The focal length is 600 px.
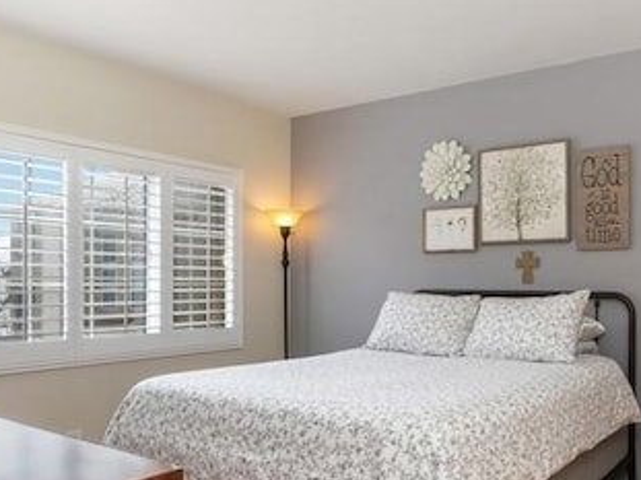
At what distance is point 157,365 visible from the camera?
4008 mm

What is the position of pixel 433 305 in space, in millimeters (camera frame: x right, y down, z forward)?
(664, 385, 3429)

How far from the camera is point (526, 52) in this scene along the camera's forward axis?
3.30 metres

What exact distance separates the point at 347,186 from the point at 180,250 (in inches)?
48.4

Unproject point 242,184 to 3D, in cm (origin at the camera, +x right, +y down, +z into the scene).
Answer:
(-52, -38, 456)

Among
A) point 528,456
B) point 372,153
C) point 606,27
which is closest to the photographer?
point 528,456

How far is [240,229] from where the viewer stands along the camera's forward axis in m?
4.52

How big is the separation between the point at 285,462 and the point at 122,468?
896mm

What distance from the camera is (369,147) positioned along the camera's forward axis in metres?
4.38

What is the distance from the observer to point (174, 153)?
4165mm

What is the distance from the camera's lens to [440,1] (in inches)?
110

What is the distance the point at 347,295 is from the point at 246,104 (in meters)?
1.55

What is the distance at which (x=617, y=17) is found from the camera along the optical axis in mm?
2795

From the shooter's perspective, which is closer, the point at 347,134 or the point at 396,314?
the point at 396,314

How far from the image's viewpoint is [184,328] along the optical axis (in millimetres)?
4168

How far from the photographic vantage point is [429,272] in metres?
3.95

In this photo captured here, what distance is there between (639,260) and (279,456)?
2260mm

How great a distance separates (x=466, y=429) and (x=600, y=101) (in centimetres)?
238

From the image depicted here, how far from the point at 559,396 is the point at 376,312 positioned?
84.3 inches

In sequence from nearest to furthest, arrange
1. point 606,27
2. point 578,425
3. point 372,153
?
1. point 578,425
2. point 606,27
3. point 372,153

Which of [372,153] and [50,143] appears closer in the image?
[50,143]

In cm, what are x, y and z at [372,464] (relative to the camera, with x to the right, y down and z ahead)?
(14, 62, 163)

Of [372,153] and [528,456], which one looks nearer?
[528,456]
